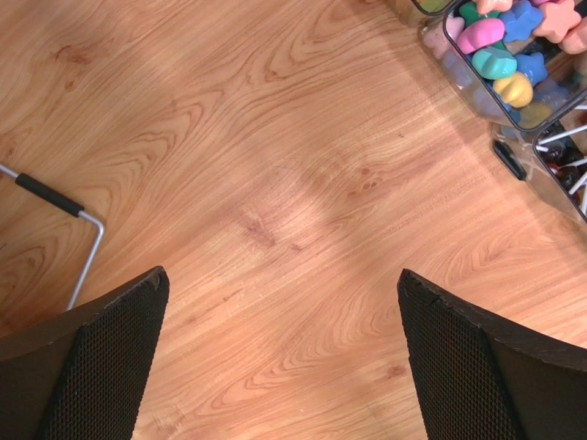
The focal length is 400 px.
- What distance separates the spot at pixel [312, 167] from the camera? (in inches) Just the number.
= 11.4
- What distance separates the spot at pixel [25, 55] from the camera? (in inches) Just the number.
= 10.9
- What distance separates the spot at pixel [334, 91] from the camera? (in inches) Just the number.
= 10.6
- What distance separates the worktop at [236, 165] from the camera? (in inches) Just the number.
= 11.5
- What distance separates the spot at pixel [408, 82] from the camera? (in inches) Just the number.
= 10.4
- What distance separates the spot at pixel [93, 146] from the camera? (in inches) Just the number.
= 11.6
